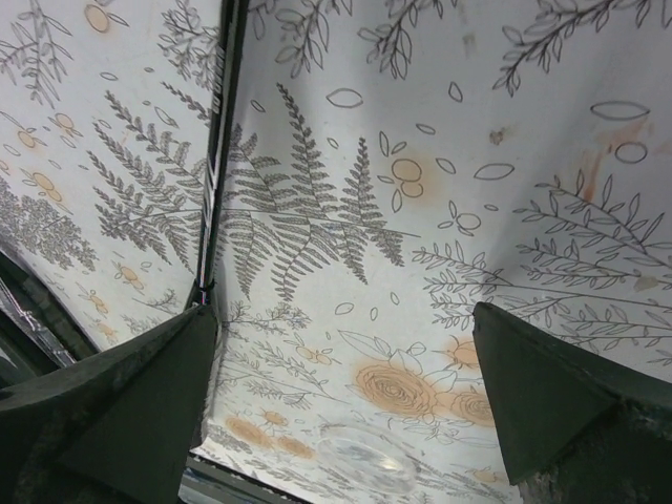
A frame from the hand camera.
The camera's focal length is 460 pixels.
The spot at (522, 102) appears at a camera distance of 107 mm.
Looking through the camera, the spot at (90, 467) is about 77 mm away.
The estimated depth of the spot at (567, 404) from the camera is 83 mm.
